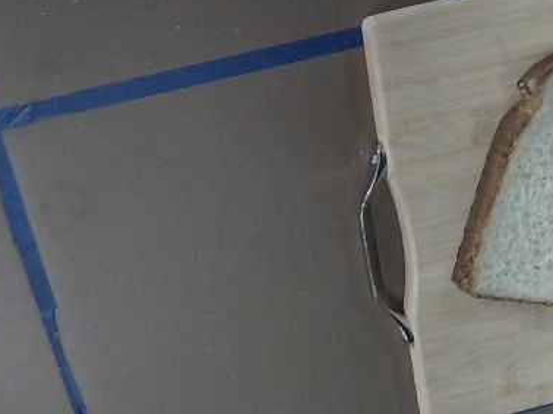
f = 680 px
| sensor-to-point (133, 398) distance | 14.8 inches. |
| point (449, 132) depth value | 13.5 inches. |
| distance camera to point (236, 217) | 14.0 inches. |
